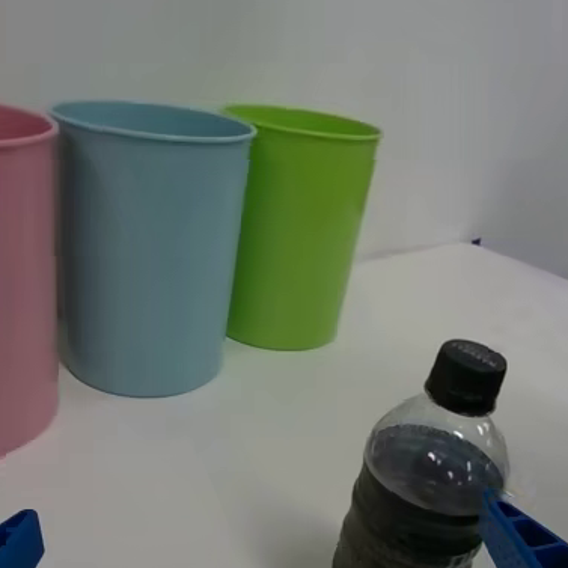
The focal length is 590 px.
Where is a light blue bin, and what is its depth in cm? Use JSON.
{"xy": [149, 223], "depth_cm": 44.2}
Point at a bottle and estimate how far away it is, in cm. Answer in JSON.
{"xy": [413, 525], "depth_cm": 26.8}
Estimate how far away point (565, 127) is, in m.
1.100
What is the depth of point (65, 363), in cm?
54.6
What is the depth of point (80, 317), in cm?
49.8
